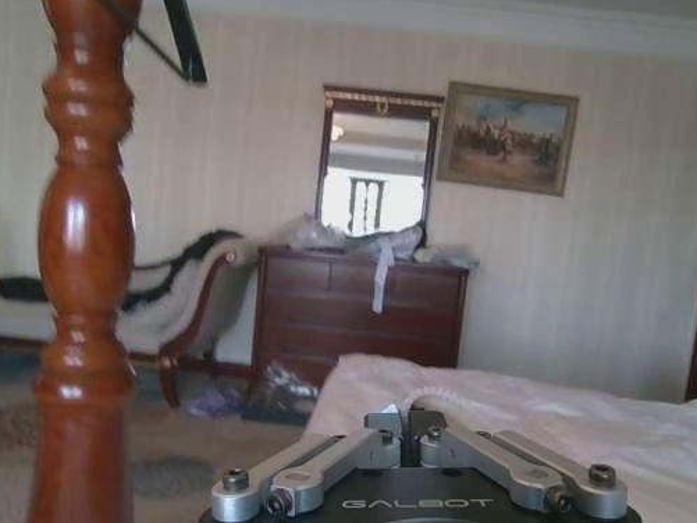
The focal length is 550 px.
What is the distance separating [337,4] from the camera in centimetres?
347.1

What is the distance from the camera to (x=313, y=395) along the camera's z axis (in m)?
2.983

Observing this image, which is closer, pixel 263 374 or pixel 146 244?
pixel 263 374

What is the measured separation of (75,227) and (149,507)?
166.3cm

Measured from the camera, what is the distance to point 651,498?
0.834m

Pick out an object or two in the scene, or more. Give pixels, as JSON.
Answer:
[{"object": "clothes hanger", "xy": [175, 17]}]

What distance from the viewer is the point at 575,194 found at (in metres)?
3.427

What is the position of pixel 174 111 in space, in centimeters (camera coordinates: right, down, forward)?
(-109.4, -94.0, 356.5)

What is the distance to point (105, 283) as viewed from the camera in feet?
1.645

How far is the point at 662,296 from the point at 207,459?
114.31 inches

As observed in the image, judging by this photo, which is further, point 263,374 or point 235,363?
point 235,363

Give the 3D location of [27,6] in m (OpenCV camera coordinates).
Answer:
(-2.008, -1.593, 3.598)

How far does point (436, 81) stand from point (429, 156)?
0.468m

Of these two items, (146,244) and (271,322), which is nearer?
(271,322)

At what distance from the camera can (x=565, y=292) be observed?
345.0 cm

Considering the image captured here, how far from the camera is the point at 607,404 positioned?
1408 mm

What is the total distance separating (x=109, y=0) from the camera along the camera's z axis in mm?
464

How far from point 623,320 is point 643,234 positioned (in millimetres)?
562
